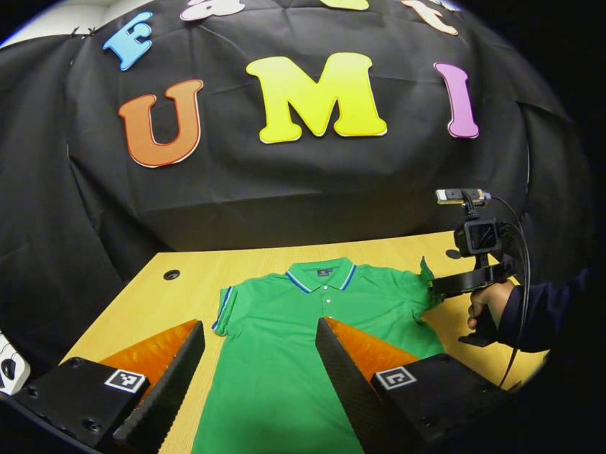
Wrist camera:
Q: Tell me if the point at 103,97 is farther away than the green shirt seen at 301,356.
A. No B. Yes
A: B
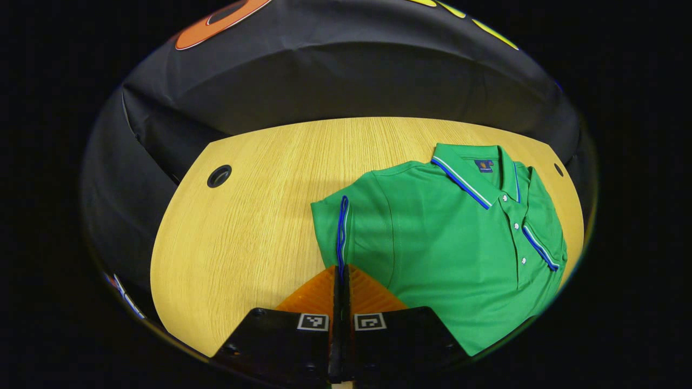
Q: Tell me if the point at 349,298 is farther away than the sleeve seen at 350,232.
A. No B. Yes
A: A
